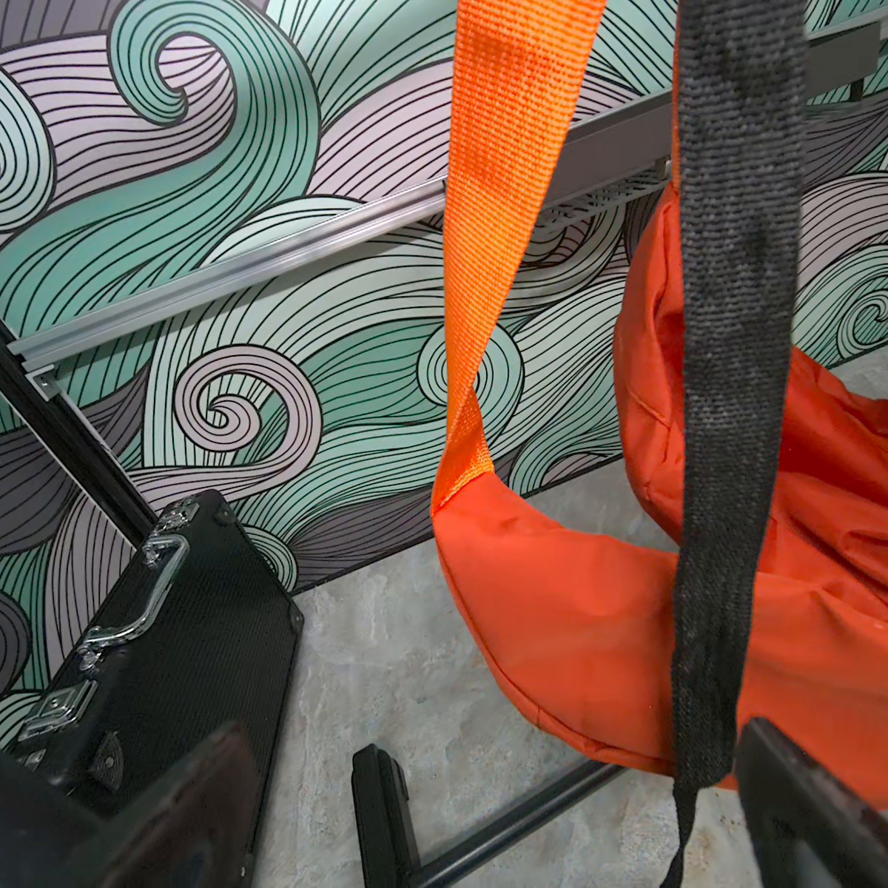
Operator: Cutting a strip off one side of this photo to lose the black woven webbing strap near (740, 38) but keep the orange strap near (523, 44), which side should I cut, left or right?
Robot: right
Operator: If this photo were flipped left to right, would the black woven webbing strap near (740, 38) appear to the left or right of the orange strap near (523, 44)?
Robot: left
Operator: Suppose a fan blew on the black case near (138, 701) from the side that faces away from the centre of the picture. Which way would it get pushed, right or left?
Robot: right
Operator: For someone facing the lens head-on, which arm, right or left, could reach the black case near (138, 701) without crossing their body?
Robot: right
